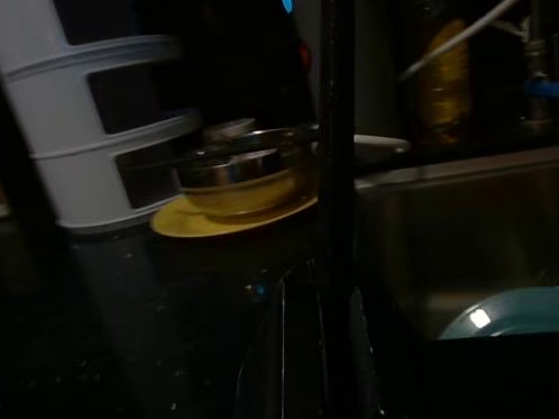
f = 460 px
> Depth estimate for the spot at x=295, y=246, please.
approx. 15.4 in
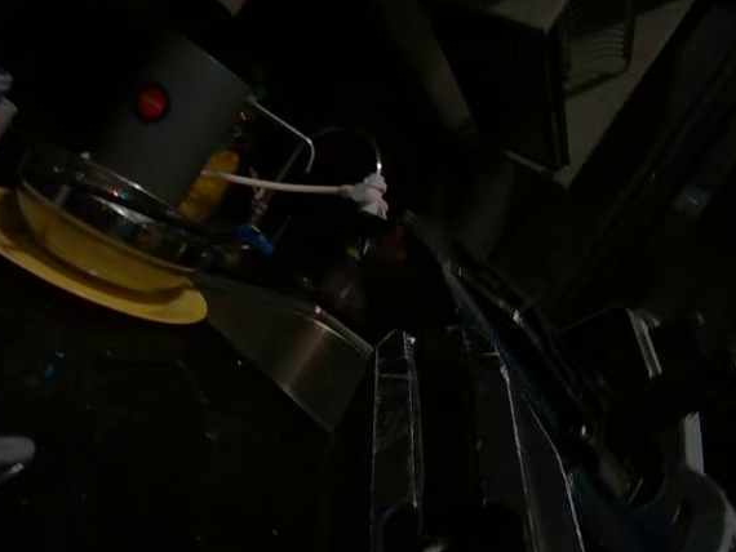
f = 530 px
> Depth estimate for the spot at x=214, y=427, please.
approx. 13.7 in
